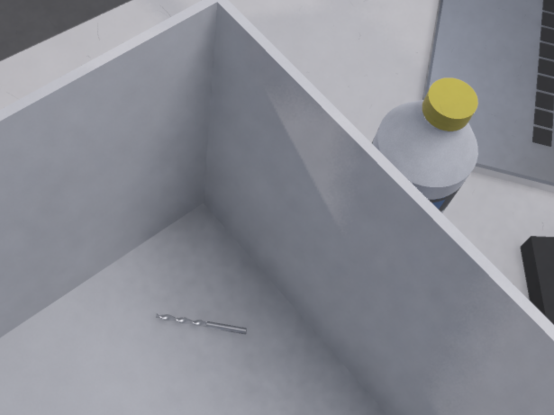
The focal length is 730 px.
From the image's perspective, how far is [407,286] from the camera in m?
0.382

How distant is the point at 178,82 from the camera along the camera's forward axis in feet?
1.335

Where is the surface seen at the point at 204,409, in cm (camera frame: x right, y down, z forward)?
(-4.9, 13.7, 49.0)

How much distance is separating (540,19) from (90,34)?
408 mm

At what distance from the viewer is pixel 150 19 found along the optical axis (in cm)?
64.7

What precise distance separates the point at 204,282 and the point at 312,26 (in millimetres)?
269

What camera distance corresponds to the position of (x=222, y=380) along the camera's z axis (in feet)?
1.644

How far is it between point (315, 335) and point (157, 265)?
127 mm

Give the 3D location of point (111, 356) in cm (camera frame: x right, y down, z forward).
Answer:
(-11.5, 10.3, 49.9)

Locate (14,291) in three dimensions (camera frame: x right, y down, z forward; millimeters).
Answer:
(-167, 53, 459)

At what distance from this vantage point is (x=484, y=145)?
24.07 inches

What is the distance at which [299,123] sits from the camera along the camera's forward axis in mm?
377

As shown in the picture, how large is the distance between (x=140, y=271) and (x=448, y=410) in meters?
0.236

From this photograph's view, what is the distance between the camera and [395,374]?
0.456 metres

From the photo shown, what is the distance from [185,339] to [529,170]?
311 mm

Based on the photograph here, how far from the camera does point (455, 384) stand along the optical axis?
1.313 ft

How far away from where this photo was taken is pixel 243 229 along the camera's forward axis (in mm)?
526
